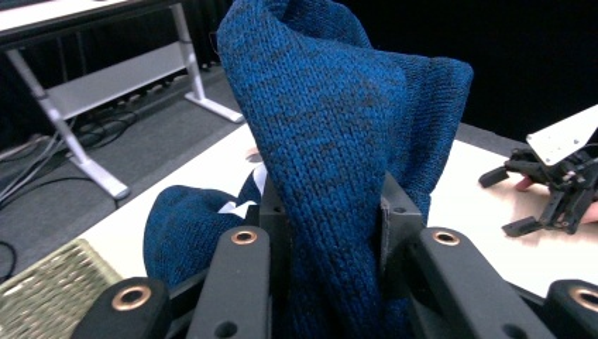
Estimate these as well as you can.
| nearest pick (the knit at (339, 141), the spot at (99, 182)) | knit at (339, 141) |
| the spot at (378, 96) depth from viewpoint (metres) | 0.088 |
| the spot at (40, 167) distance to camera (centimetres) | 155.5 |
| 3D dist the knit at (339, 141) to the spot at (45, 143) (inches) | 83.9 |
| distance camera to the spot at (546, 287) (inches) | 14.5 |
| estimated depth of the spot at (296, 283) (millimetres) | 83 |
